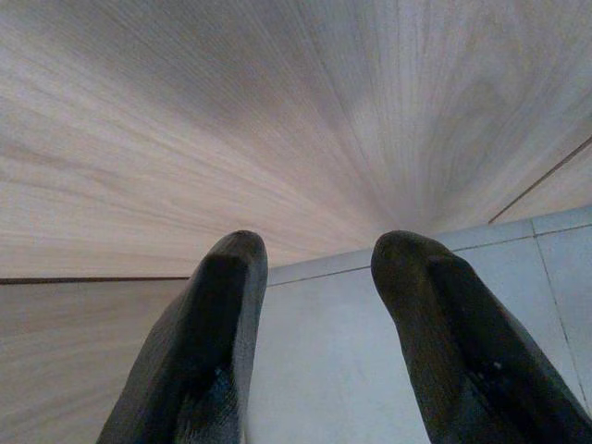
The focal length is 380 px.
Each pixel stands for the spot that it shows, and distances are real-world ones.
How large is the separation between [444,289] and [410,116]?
94 mm

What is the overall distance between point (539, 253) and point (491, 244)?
0.07m

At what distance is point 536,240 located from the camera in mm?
603

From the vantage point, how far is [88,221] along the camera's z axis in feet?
0.61

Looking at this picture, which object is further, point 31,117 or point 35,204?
point 35,204

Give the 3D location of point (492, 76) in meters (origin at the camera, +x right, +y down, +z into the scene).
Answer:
(0.066, -0.049, 0.128)

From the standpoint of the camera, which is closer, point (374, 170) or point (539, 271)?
point (374, 170)

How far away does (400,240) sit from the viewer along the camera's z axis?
0.306ft

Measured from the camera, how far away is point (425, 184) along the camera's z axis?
0.859ft

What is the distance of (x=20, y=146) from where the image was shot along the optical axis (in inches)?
4.29

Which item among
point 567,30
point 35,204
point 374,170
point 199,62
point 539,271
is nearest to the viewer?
point 199,62

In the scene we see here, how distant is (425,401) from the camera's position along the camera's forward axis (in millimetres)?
74

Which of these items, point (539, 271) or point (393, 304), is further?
point (539, 271)

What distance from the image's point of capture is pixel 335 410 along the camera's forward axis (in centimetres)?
72.5

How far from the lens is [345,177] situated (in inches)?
8.12

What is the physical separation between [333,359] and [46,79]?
2.384 feet

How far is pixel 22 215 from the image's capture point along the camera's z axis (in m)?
0.16

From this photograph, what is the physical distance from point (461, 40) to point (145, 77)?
0.08 meters

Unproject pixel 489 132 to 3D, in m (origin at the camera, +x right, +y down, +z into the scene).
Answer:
(0.093, -0.043, 0.183)

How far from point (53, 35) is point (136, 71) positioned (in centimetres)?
1.8

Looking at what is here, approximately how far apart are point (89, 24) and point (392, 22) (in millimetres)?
66

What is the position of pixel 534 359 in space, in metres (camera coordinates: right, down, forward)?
(0.037, 0.022, 0.059)

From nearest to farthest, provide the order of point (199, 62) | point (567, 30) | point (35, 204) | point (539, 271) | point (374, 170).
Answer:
1. point (199, 62)
2. point (567, 30)
3. point (35, 204)
4. point (374, 170)
5. point (539, 271)
